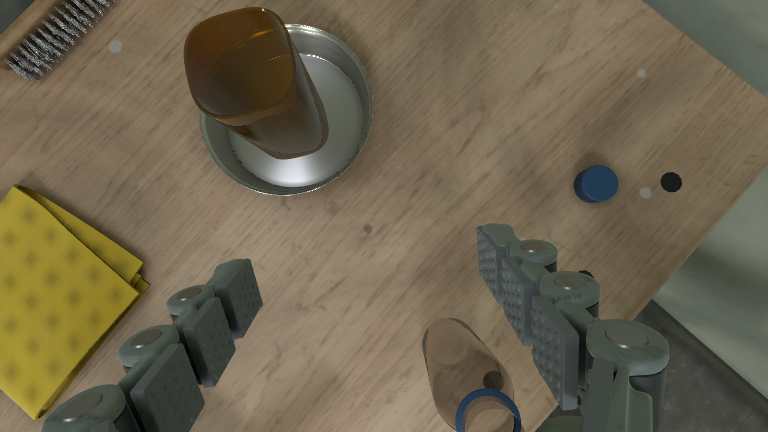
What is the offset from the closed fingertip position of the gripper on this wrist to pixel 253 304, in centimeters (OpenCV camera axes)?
(-4.5, 1.1, 0.5)

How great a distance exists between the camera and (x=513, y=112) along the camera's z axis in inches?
13.96

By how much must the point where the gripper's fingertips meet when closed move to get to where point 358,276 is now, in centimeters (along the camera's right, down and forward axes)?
(-1.6, 3.1, 20.0)

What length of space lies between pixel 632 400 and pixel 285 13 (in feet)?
1.338

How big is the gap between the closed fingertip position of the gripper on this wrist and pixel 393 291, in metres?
0.203

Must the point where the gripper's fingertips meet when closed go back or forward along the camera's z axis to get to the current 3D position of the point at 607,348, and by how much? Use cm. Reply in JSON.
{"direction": "back", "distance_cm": 7.0}

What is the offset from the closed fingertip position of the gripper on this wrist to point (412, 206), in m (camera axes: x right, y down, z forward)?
(0.033, -0.033, 0.204)

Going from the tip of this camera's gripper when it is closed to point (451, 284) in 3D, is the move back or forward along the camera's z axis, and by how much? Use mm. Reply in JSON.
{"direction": "forward", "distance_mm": 196}

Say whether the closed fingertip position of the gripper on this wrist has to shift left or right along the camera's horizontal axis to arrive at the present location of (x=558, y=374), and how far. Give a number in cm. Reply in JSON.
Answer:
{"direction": "right", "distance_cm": 4.9}

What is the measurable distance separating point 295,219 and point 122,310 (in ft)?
0.571

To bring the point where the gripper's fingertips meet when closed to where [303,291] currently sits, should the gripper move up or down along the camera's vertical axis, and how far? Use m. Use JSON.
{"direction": "down", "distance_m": 0.045}

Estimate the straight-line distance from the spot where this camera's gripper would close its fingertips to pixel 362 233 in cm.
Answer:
20.4

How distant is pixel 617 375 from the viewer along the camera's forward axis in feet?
0.240

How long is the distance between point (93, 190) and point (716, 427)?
64.15 inches

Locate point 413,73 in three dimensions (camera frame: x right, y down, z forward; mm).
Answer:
(28, -136, 362)

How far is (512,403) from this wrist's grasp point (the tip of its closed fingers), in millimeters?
105

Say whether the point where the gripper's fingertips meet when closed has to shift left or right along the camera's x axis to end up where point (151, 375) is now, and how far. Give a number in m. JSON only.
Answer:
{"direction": "left", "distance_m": 0.050}

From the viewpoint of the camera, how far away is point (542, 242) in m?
0.128

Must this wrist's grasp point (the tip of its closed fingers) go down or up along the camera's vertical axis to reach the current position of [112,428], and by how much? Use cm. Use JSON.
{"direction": "down", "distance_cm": 2.0}

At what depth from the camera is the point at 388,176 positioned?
13.97 inches
